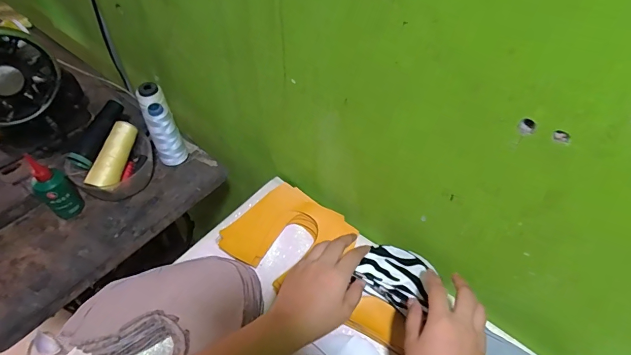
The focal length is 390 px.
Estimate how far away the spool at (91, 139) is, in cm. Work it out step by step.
Edge pixels: (120, 103), (76, 164)
Real size ≈ 11.9 cm
Size in pixels = √((120 - 76)² + (164 - 103)²) = 75 px
Distance from the camera = focal length × real size / size in pixels = 390 × 11.9 / 75 = 61.9 cm
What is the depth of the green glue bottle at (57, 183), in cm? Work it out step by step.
Edge pixels: (23, 156), (80, 213)
Real size ≈ 11.8 cm
Size in pixels = √((80 - 23)² + (213 - 156)²) = 81 px
Distance from the camera = focal length × real size / size in pixels = 390 × 11.8 / 81 = 56.8 cm
